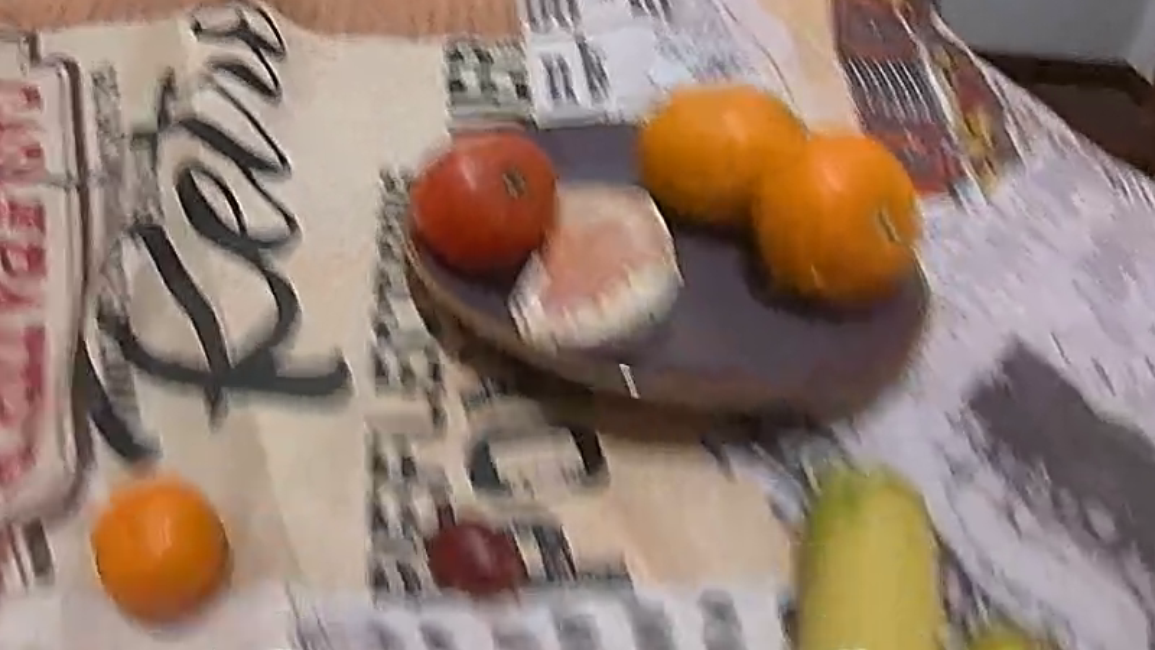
[request] Which direction, left or right as seen in the image, should the smaller orange near [158, 542] be nudged to get it closer to the tomato near [487, 197]?
A) right
B) left
[reply] A)
[request] A pointer held at the tomato near [487, 197] should indicate the smaller orange near [158, 542]. Which way in the image does it aim horizontally, right or left?
A) right
B) left
[reply] B)
[request] Reading the image from its top edge downward, does the smaller orange near [158, 542] come after the tomato near [487, 197]?
A) no
B) yes
[reply] B)
[request] Rotate this image 180 degrees: would the tomato near [487, 197] then appear higher than the smaller orange near [158, 542]?
A) no
B) yes
[reply] A)
